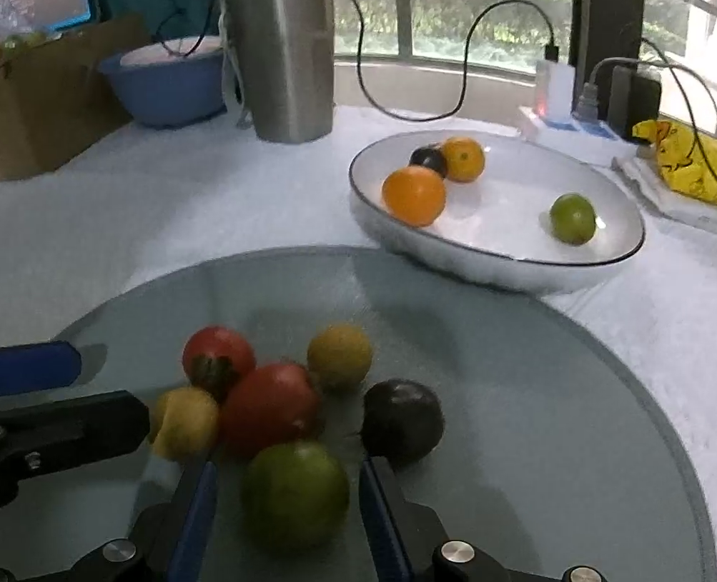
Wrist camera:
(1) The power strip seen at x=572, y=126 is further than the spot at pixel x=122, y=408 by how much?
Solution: 25.1 centimetres
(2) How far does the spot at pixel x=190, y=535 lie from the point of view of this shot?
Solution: 7.6 centimetres
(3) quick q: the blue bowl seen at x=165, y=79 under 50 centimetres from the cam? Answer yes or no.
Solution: yes
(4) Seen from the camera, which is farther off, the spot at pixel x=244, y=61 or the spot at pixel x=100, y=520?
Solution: the spot at pixel x=244, y=61
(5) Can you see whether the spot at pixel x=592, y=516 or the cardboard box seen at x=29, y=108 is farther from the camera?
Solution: the cardboard box seen at x=29, y=108
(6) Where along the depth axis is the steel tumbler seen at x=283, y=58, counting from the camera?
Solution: 31.5 centimetres
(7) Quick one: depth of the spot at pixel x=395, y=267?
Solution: 22.4 centimetres
